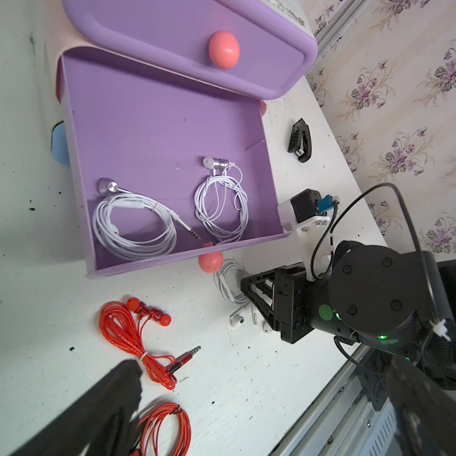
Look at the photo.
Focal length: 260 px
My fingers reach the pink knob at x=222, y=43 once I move thirty-one millimetres to the left, one hundred fifteen millimetres up and one hundred sixty-four millimetres forward.
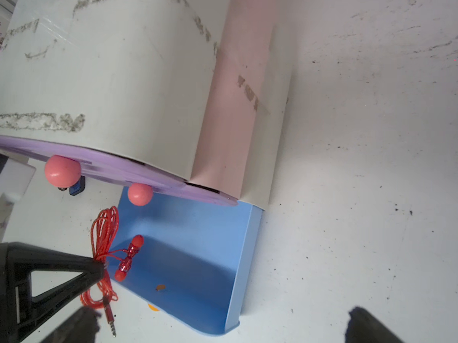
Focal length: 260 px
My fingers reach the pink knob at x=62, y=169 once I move one hundred nine millimetres to the left, eleven millimetres up and one hundred millimetres forward.
